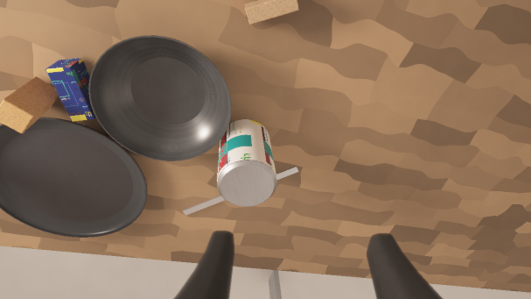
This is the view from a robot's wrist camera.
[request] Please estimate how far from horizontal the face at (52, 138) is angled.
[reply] 0 degrees.
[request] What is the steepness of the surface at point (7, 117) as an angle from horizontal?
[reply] 0 degrees.
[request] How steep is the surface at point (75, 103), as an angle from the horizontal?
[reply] 0 degrees.
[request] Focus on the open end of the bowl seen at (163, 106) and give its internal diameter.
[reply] 0.16 meters.
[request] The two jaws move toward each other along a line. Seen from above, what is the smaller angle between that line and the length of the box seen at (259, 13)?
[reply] 16 degrees.
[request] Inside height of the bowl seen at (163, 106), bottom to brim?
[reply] 0.04 meters.
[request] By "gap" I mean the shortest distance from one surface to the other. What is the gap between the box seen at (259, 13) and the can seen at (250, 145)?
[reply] 0.13 meters.
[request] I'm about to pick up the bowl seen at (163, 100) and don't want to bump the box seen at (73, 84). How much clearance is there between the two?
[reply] 0.01 meters.
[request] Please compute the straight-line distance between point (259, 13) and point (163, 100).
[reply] 0.17 meters.
